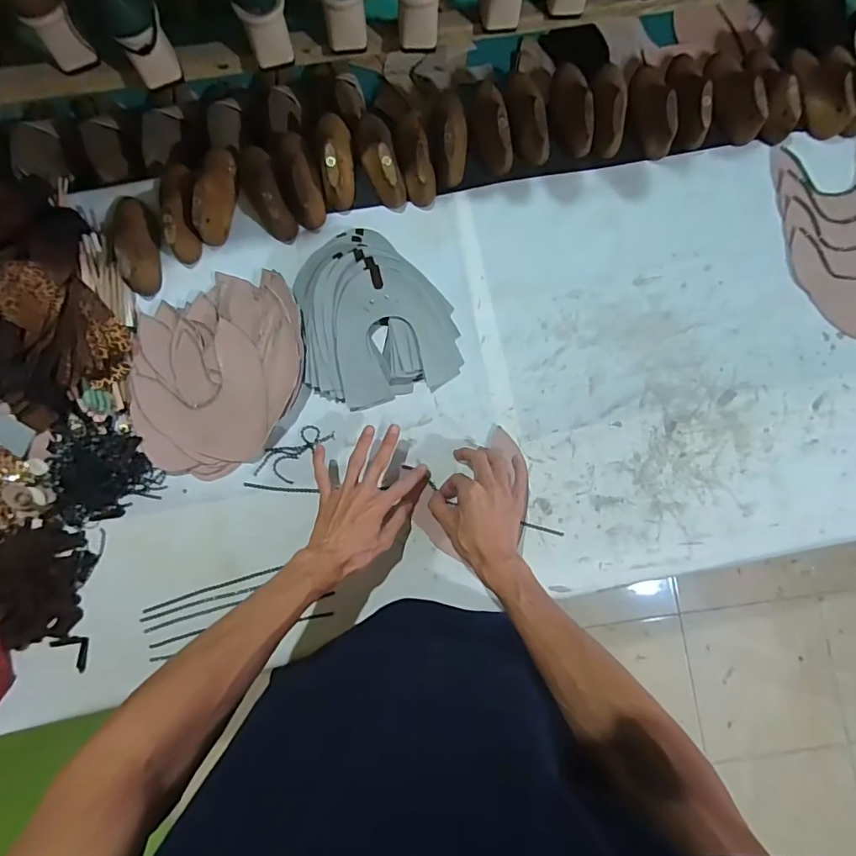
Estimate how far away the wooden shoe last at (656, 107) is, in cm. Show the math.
Edges: (653, 67), (653, 160)
Physical size ~ 13.1 cm
Size in the image = 160 - 67 = 93 px
Focal length ~ 480 px
Distance = focal length * physical size / size in the image = 480 * 13.1 / 93 = 67.6 cm
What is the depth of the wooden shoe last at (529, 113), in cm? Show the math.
Edges: (519, 72), (537, 166)
Physical size ~ 13.5 cm
Size in the image = sqrt((537 - 519)**2 + (166 - 72)**2) = 96 px
Distance = focal length * physical size / size in the image = 480 * 13.5 / 96 = 67.5 cm
